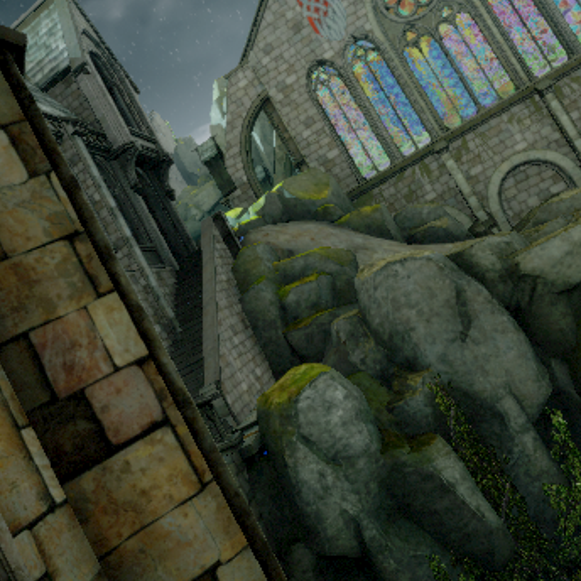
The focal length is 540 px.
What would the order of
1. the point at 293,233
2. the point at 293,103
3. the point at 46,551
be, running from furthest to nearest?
the point at 293,103 > the point at 293,233 > the point at 46,551

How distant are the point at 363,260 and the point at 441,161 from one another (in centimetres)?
970

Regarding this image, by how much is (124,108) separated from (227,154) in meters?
6.94

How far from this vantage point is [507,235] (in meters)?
16.4

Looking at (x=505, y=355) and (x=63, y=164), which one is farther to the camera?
(x=505, y=355)

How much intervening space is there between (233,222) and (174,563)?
26.6m

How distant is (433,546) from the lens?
41.7 feet

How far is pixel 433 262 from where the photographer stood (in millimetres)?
14935

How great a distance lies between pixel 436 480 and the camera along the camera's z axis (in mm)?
12656

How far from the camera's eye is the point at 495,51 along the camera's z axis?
28320 mm

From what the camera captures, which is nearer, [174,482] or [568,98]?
[174,482]

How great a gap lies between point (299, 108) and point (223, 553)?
95.4ft

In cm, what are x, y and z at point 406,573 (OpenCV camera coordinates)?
(237, 610, 1221)

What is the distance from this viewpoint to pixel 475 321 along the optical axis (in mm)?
14699

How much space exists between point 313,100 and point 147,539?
2918 cm

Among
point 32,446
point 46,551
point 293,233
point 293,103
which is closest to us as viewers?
point 46,551

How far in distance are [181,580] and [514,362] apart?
1294 centimetres

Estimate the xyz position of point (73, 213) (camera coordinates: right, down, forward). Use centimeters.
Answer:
(-145, -51, 339)

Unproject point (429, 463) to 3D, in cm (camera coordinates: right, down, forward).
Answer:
(296, 385, 1270)

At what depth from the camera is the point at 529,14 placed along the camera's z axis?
127 ft

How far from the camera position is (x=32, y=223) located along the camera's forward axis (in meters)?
3.24

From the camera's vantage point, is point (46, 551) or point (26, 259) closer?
point (46, 551)

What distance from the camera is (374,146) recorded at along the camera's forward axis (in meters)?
70.1
